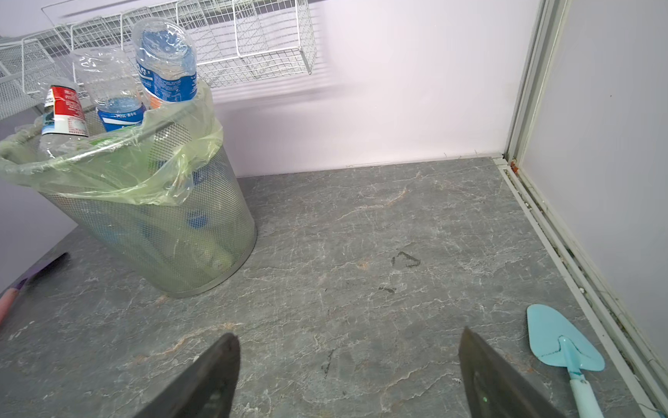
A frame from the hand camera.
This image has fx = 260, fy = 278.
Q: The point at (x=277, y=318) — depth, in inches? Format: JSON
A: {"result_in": 17.0}
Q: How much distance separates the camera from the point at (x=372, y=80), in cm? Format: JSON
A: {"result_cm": 59.2}
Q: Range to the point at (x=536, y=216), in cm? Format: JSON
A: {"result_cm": 48.7}
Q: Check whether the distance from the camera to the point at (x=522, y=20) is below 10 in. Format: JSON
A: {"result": false}
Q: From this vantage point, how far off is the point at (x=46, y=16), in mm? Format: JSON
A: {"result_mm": 591}
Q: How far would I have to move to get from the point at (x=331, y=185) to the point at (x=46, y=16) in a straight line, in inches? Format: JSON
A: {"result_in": 28.1}
